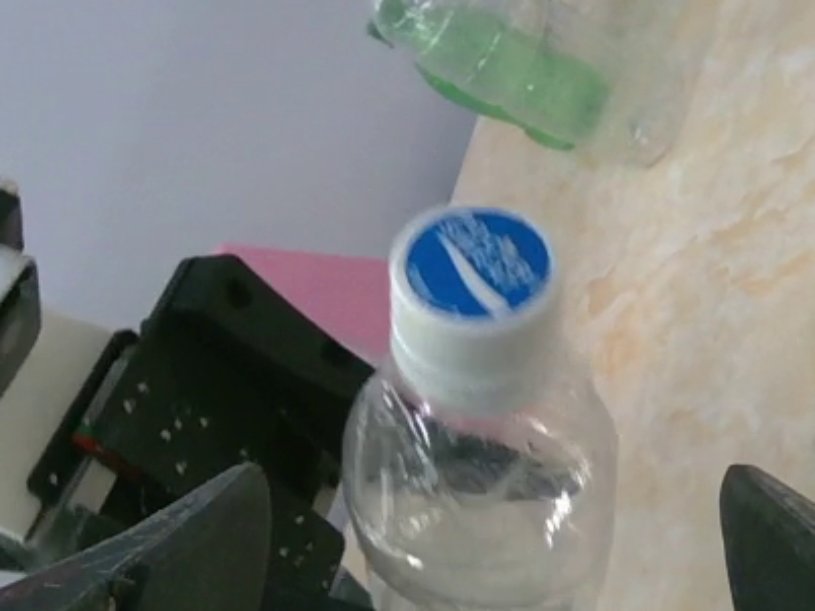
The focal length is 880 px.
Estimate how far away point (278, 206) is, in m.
0.809
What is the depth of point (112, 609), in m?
0.088
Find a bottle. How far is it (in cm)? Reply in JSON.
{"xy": [479, 425], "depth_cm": 15.9}
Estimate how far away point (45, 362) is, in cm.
21.8
